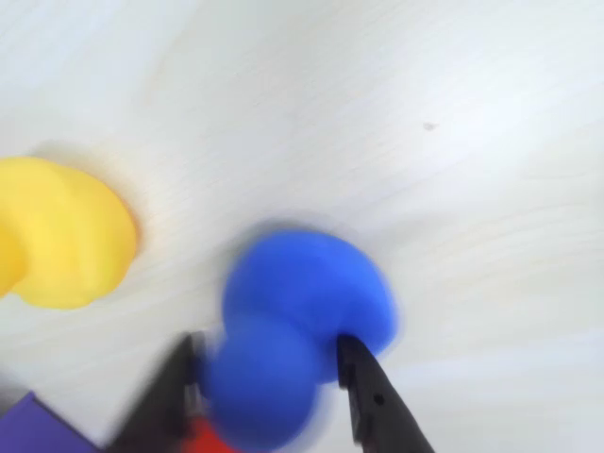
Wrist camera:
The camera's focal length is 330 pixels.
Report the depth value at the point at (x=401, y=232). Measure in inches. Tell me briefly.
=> The point at (x=401, y=232) has a depth from the camera of 2.9 in.
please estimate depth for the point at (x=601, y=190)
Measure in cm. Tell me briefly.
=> The point at (x=601, y=190) appears at a camera distance of 6.2 cm.
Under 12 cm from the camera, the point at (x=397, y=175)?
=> Yes.
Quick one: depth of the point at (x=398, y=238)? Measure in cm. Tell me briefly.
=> Looking through the camera, the point at (x=398, y=238) is about 7.5 cm away.
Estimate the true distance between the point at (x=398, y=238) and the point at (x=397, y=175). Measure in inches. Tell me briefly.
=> The distance from the point at (x=398, y=238) to the point at (x=397, y=175) is 0.6 in.
